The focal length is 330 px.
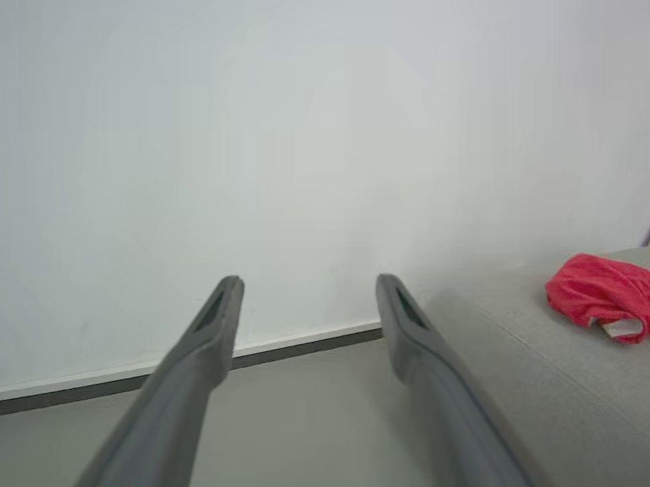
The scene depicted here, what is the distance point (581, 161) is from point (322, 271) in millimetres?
864

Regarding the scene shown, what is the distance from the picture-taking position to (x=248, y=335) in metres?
0.748

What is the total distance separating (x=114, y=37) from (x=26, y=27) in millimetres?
105

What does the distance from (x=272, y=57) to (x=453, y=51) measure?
37.7 centimetres

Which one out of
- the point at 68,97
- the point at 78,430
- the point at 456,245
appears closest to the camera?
the point at 68,97

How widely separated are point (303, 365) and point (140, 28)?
744 mm

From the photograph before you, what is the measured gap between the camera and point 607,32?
32.83 inches

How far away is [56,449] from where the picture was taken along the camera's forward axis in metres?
0.527

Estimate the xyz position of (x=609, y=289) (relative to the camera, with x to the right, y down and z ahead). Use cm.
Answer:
(39.4, 6.4, 46.5)

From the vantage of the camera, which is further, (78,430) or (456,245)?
(456,245)

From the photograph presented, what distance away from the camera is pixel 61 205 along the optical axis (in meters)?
0.482

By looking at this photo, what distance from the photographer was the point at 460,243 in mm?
934

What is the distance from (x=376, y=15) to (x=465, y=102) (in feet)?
0.922

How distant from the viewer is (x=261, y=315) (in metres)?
0.743

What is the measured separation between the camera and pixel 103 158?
48.5cm

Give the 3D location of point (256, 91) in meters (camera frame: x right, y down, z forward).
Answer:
(-0.114, -0.252, 0.548)

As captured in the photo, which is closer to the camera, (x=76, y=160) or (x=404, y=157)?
(x=76, y=160)

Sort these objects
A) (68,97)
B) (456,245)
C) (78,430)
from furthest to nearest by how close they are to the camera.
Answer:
1. (456,245)
2. (78,430)
3. (68,97)

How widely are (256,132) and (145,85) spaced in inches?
7.16

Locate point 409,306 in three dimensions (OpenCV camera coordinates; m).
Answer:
(0.024, 0.018, 0.095)

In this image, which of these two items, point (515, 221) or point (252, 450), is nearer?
point (252, 450)

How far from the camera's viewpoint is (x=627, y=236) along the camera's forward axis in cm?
137.2

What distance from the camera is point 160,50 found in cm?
46.6
